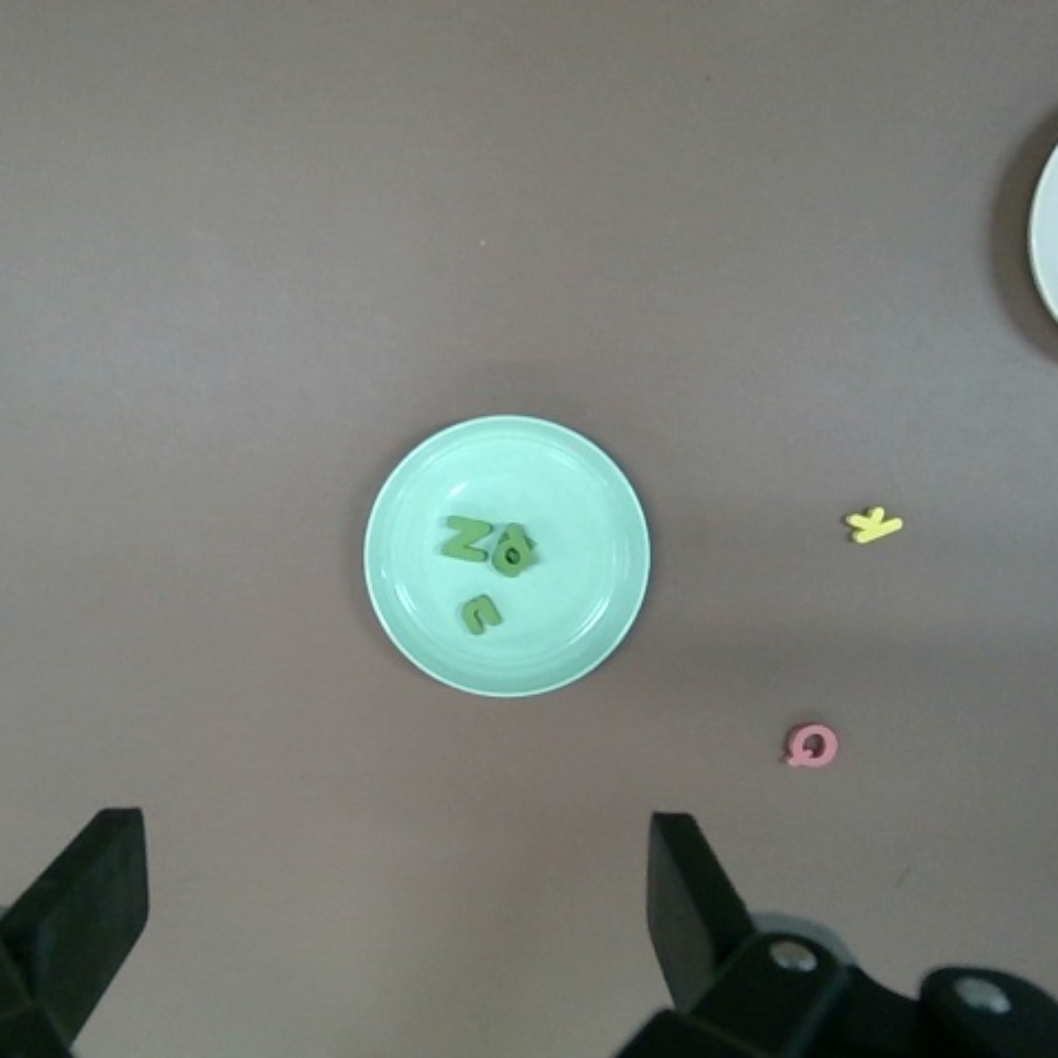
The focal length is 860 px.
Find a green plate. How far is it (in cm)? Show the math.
Position in the image: (587, 497)
Endpoints: (364, 556), (651, 556)
Apparent size = 651 - 364 = 287 px
Actual size ~ 20.1 cm
Distance = focal length * actual size / apparent size = 860 * 20.1 / 287 = 60.2 cm
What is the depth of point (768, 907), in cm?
65.7
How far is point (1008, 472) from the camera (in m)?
0.61
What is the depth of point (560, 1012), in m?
0.68
